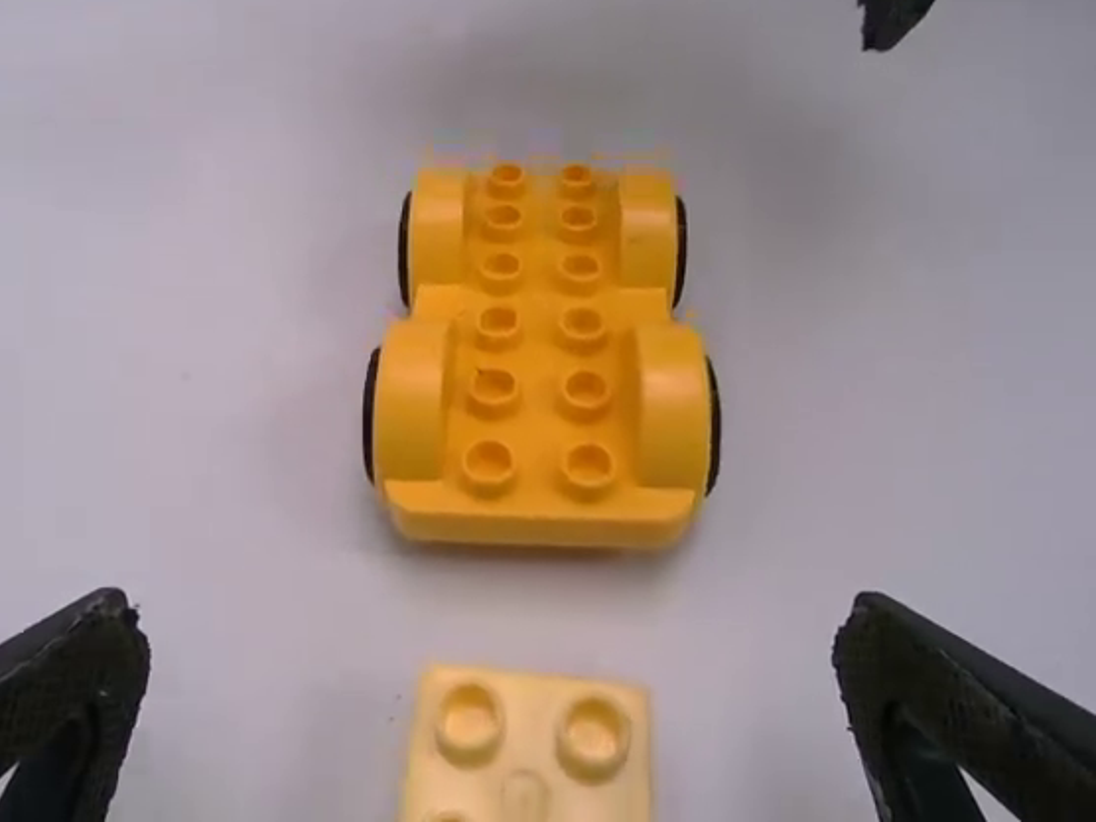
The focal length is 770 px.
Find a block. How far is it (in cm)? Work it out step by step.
Position in the image: (511, 748)
Edge pixels: (411, 744), (649, 744)
Size in the image = 649 − 411 = 238 px
Physical size ≈ 3.1 cm
Depth = focal length × physical size ÷ size in the image = 770 × 3.1 ÷ 238 = 10.0 cm
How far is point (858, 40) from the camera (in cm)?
27.3
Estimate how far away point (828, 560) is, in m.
0.14
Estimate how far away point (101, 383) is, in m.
0.17
